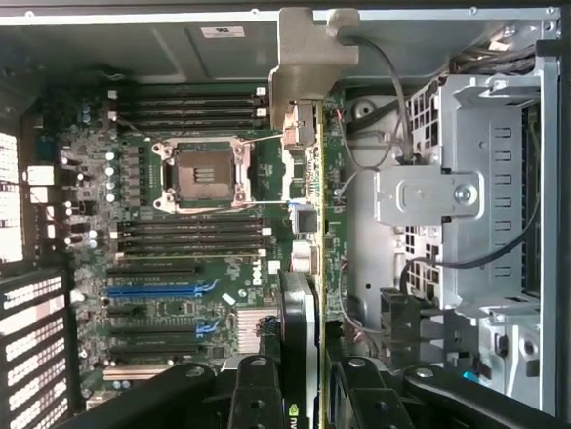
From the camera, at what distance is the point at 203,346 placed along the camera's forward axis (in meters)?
0.39

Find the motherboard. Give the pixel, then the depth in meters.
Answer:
(178,274), 0.383 meters

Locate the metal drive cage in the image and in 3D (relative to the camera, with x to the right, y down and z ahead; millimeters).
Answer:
(474, 177), at (156, -30, 317)

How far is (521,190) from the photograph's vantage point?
0.32 meters

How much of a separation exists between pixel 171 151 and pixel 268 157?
9.7 cm

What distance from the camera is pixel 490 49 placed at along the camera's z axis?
12.05 inches

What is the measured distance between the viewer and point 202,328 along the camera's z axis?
1.243ft

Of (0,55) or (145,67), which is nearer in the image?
(0,55)

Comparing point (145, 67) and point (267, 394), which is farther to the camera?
point (145, 67)

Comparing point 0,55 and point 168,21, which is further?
point 0,55

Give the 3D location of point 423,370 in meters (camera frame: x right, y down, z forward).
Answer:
(0.037, 0.042, 0.103)

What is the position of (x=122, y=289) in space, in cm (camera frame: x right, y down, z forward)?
(-16.5, 7.6, 38.4)

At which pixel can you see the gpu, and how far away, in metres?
[304,303], 0.134 metres

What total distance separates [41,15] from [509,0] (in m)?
0.30

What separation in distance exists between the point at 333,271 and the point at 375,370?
293 millimetres

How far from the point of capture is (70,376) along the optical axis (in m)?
0.38

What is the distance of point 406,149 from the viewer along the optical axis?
318mm

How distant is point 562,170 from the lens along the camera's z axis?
0.833ft

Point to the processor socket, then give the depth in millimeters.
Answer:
(205,173), 386 millimeters

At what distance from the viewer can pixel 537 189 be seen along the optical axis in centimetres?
31.7

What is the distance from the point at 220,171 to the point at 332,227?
12.7 cm
